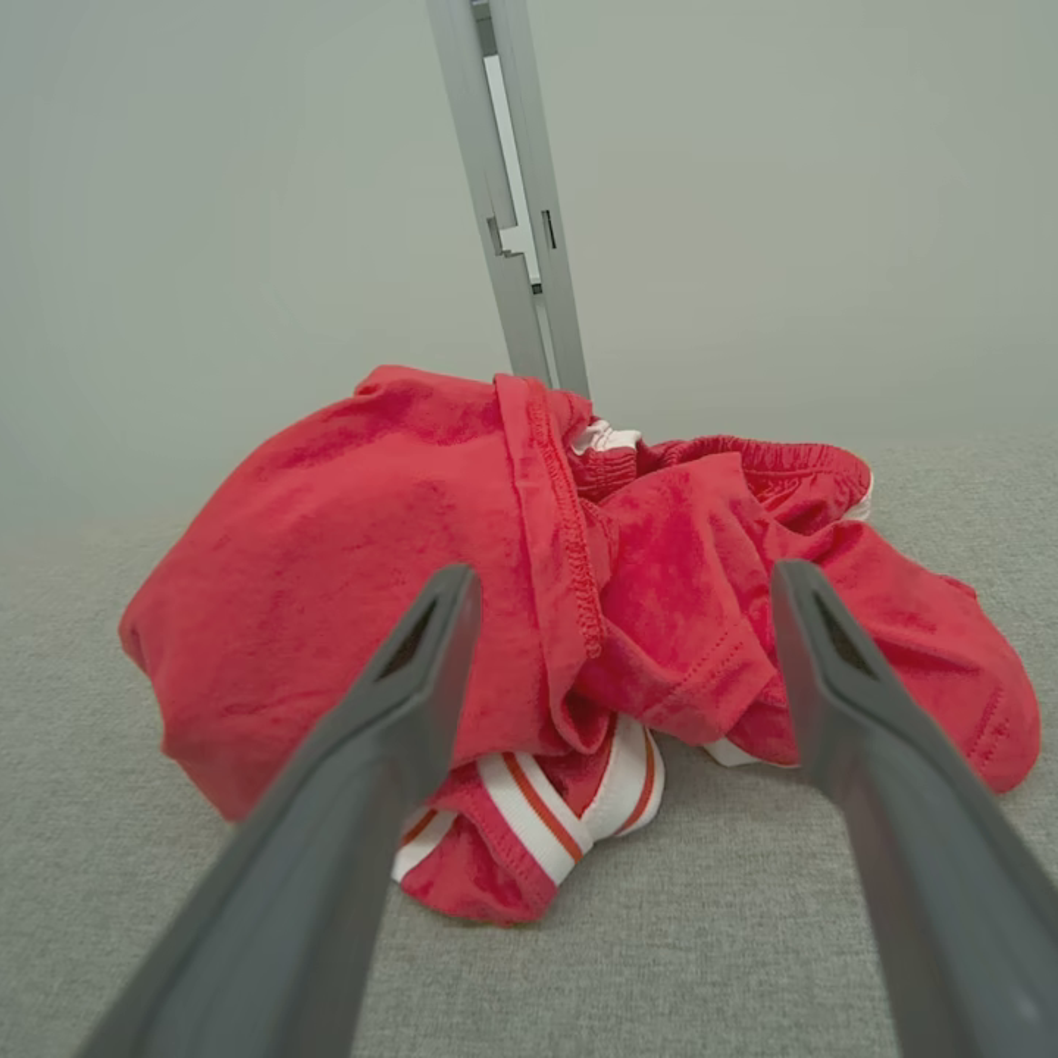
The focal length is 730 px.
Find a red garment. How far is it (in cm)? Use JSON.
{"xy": [620, 541], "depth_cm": 25.3}
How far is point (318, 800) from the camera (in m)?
0.069
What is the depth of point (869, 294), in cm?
67.5
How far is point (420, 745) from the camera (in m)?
0.084
